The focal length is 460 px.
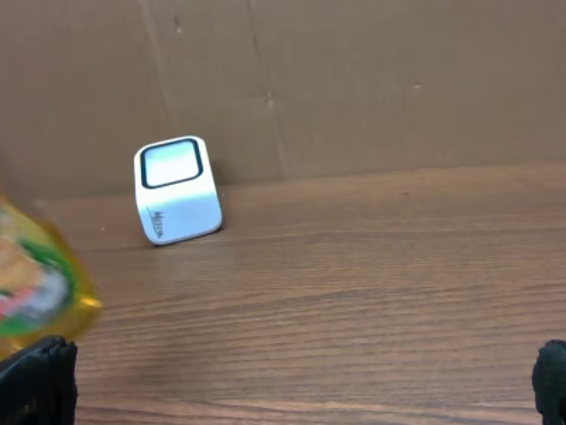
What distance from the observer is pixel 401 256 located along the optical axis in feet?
1.442

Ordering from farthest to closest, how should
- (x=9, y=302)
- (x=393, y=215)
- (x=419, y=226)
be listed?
1. (x=393, y=215)
2. (x=419, y=226)
3. (x=9, y=302)

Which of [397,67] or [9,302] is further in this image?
[397,67]

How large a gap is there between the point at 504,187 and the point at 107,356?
45.1 centimetres

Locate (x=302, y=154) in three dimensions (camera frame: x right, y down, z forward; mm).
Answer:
(29, -81, 636)

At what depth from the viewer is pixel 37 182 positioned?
2.507ft

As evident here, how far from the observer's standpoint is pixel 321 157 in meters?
0.632

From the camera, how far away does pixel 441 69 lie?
1.773 feet

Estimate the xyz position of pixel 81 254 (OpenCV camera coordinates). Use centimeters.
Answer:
(-23.8, 5.0, 56.3)

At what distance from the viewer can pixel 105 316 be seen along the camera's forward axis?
442mm

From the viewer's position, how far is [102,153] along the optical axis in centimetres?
70.9

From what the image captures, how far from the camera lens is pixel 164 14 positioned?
1.922ft

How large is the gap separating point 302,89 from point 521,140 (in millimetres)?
288

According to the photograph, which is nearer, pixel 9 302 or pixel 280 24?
pixel 9 302

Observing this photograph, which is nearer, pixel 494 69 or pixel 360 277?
pixel 360 277

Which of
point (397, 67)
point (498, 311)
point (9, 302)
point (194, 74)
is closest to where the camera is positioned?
point (9, 302)

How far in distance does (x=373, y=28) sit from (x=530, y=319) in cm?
37.2

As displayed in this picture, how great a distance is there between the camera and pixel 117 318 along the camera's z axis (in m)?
0.438

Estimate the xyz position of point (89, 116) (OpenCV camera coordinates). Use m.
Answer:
(-0.281, -0.141, 0.684)

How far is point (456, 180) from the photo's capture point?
0.559 m

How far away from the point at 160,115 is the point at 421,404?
0.518m

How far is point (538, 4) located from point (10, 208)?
21.35 inches

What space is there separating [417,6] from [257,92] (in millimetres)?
226
